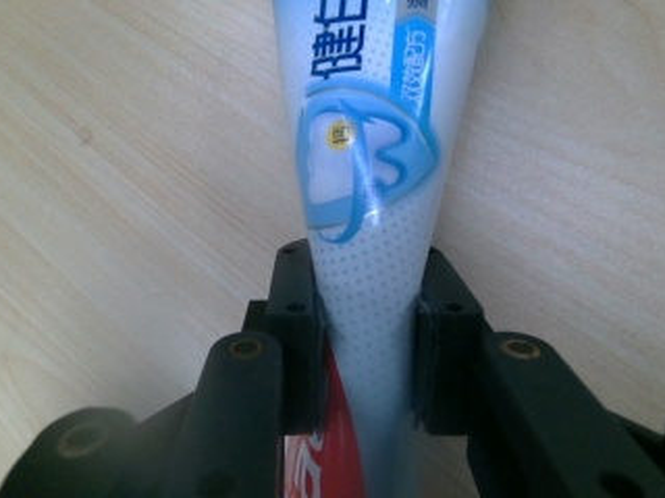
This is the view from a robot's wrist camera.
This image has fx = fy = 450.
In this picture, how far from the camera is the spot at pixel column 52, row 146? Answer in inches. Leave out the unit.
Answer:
5.9
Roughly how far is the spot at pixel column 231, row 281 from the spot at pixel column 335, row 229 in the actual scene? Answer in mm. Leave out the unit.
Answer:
63
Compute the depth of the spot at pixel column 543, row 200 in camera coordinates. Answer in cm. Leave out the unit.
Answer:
11.4
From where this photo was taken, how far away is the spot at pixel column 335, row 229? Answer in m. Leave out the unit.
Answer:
0.078
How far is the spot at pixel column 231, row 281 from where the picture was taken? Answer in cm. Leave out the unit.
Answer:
13.2
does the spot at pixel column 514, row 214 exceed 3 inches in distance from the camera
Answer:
Yes
